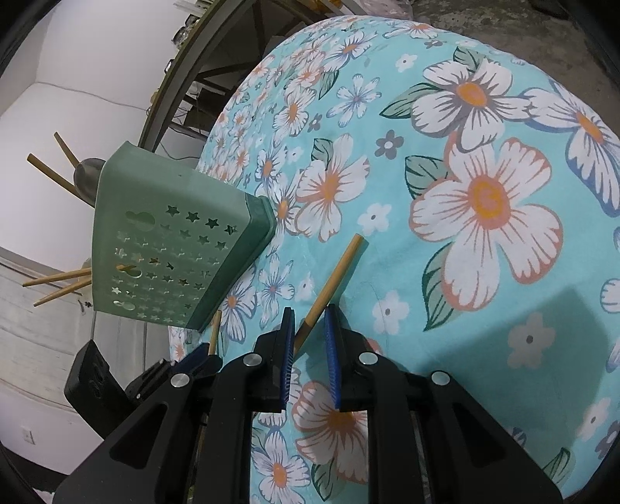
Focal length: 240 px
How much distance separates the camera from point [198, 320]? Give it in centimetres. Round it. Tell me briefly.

Depth: 25 centimetres.

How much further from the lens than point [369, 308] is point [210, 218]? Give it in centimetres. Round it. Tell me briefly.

6 centimetres farther.

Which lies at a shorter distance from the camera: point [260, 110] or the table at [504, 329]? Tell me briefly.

The table at [504, 329].

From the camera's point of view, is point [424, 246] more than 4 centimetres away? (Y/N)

Y

